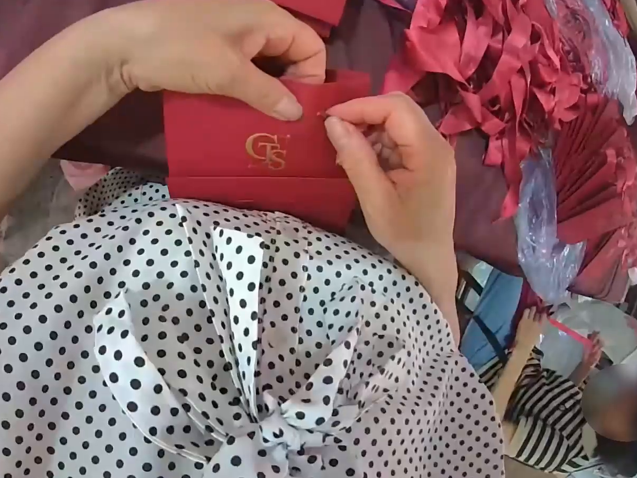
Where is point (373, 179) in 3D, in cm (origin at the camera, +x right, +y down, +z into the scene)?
(3.2, -3.4, 18.0)

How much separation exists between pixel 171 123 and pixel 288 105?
0.077 meters

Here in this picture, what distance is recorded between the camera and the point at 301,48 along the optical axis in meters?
0.152

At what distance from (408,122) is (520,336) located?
0.799 m

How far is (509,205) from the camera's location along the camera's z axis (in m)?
0.355

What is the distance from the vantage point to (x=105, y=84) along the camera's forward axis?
124 mm

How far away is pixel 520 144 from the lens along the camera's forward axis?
0.311 metres

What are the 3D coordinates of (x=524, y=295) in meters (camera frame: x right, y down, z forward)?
(0.631, 0.166, 0.826)

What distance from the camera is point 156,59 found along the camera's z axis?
116mm

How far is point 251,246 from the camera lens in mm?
137

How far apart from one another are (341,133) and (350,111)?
1.4 centimetres

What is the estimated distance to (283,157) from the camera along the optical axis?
20.3cm

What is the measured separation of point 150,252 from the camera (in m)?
0.144

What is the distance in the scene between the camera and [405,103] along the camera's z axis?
0.161 metres

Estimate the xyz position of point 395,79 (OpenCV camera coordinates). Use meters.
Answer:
(0.061, -0.118, 0.217)
